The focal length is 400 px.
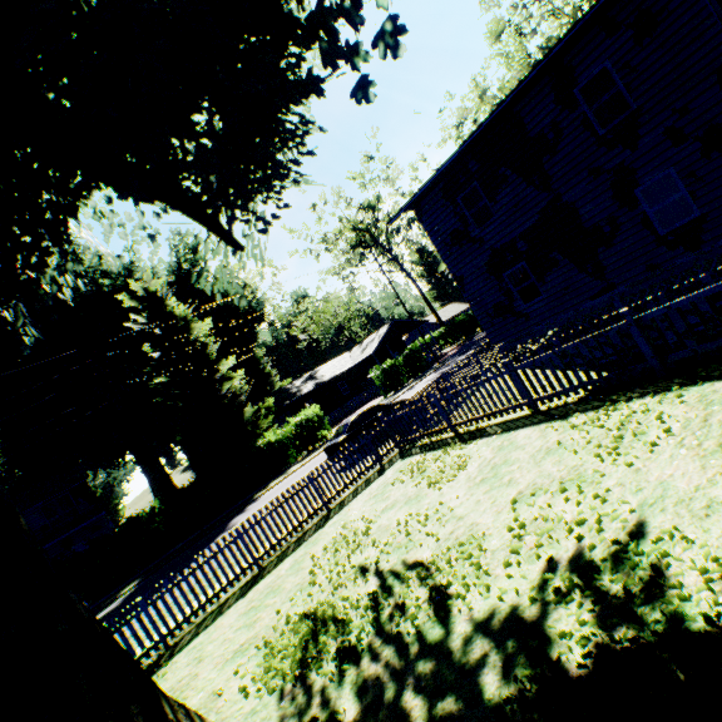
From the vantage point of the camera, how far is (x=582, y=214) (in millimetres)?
12957

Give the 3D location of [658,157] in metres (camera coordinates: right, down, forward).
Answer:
(8.45, -5.77, 11.06)

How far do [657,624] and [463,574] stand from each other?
96.7 inches

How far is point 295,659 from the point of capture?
5.79 m

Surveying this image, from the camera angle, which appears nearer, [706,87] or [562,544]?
[562,544]

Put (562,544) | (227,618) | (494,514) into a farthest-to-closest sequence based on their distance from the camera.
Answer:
(227,618)
(494,514)
(562,544)

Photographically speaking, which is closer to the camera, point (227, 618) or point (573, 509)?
point (573, 509)

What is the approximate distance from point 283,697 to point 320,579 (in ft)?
9.07

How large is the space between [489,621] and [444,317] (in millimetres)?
63920

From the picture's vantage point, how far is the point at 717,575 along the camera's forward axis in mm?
3313

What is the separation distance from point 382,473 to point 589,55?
45.0 ft

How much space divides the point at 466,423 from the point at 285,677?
787cm

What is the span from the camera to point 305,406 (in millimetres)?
44440

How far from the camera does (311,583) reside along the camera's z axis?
26.1ft

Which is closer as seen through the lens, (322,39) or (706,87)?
(322,39)

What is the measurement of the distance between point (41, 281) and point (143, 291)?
25.4 metres

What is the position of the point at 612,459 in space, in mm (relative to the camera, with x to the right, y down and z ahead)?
(3761, 1469, 5819)

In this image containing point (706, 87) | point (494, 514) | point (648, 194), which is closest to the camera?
point (494, 514)

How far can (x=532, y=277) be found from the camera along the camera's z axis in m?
14.9

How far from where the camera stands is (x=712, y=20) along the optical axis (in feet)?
30.9

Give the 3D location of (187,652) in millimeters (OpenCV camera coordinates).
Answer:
(-3578, 6042, 8415)

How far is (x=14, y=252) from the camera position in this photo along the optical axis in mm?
8632

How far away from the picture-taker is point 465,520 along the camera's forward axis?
6.78m
